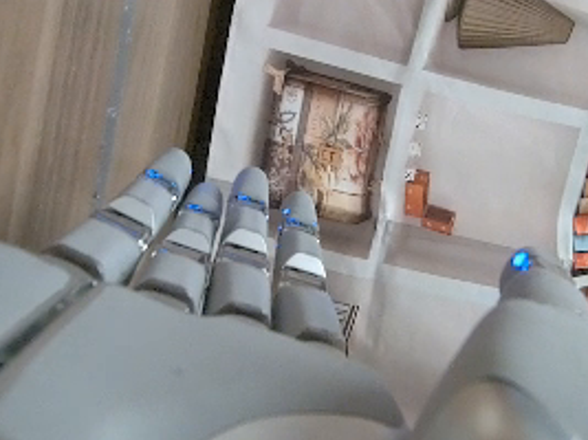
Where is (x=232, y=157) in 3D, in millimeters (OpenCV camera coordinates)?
(-58, -57, 479)

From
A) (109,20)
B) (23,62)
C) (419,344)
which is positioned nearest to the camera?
(23,62)

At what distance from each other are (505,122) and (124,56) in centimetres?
38.4

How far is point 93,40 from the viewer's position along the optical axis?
0.231m

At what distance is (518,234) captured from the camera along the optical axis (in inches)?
19.76

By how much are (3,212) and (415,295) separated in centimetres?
39.7

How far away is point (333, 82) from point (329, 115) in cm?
3.1

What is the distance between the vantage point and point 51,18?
191 mm

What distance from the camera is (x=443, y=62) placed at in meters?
0.481

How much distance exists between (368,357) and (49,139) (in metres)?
0.394

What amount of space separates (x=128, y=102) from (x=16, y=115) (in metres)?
0.119

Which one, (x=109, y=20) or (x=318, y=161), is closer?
(x=109, y=20)

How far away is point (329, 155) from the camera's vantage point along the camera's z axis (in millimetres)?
489

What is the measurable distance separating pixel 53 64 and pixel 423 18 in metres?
0.373

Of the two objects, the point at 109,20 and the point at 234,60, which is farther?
the point at 234,60

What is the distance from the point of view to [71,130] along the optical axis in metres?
0.228

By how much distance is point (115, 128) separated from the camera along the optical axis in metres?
0.282

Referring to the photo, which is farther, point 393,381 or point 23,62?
point 393,381

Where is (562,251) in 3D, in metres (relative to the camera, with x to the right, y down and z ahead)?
(0.290, 0.032, 0.503)

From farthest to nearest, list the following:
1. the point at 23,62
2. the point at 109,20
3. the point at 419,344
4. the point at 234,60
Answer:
the point at 419,344 > the point at 234,60 > the point at 109,20 > the point at 23,62

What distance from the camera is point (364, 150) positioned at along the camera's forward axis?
0.494m

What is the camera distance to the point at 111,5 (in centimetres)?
24.1

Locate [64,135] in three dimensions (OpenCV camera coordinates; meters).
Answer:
(-0.099, -0.035, 0.223)
